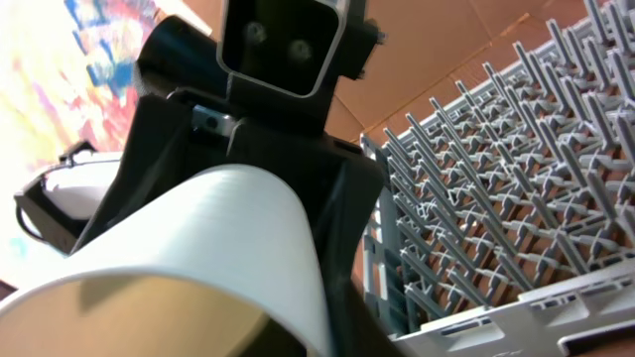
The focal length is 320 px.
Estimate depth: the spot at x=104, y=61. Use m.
0.883 m

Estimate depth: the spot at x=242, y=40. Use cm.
12.8 cm

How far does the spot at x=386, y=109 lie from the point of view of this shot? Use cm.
83.4 cm

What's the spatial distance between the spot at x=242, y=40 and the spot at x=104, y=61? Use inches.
38.2 in

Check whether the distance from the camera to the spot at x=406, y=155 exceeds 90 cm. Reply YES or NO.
NO

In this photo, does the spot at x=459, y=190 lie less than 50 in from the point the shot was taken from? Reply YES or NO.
YES

